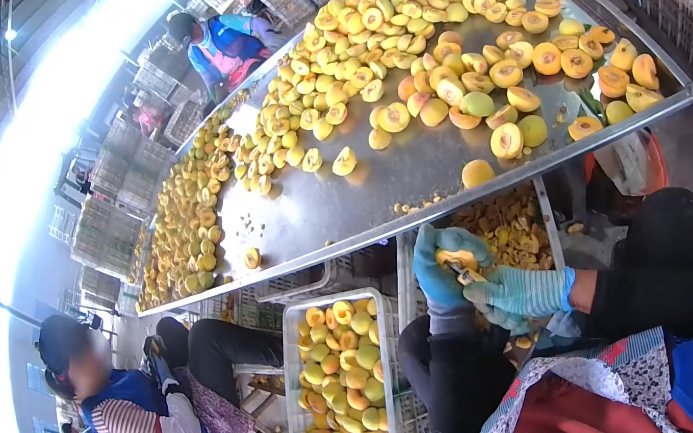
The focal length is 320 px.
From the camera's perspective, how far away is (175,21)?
5.370 ft

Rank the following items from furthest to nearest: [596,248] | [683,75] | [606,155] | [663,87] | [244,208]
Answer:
[244,208] > [596,248] > [606,155] > [663,87] > [683,75]

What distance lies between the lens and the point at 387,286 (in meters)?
1.045

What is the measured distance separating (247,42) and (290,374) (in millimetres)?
1766

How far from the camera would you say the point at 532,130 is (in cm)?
44.0

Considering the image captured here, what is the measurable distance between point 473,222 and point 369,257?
37.3 cm

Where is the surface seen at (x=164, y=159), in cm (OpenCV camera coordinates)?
(-147.9, -40.9, 219.1)

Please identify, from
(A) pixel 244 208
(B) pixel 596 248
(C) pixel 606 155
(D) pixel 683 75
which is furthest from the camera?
(A) pixel 244 208

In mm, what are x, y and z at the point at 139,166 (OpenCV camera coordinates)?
(-1604, -327, 1994)

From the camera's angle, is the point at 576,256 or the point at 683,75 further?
the point at 576,256

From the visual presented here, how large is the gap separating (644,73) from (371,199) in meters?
0.575

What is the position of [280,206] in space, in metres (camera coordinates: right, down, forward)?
(-0.182, -0.025, 0.854)

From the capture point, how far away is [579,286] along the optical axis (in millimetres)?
274

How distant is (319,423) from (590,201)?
90.0cm

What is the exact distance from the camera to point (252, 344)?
0.995 m

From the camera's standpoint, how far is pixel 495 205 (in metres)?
0.737

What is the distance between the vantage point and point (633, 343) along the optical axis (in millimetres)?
198

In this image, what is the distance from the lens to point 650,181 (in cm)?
45.1

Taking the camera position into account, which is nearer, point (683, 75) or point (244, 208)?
point (683, 75)

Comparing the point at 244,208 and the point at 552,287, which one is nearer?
the point at 552,287

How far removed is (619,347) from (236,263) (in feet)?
3.035

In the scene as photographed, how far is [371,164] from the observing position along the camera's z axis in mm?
700

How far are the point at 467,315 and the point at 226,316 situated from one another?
1312mm
